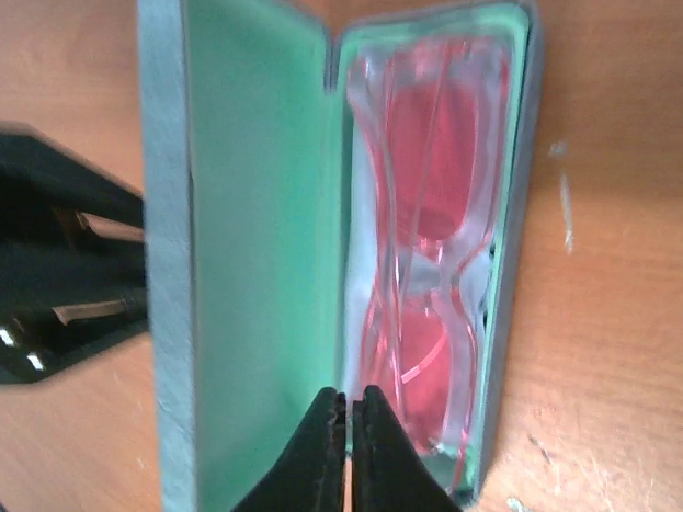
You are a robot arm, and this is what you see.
What's the distance from my viewpoint to the surface at [15, 207] in cm? Answer: Around 14 centimetres.
does the surface at [382, 330] sit further than 31 centimetres away from the lens Answer: no
Find the distance between the surface at [304, 53] and the camera. [cm] Answer: Its depth is about 14 centimetres.
camera to the surface at [112, 323] distance pls
[cm] Answer: Roughly 15 centimetres from the viewpoint.
Distance between the surface at [533, 197] and the surface at [112, 323] please
[cm] Answer: Best guess: 15 centimetres.
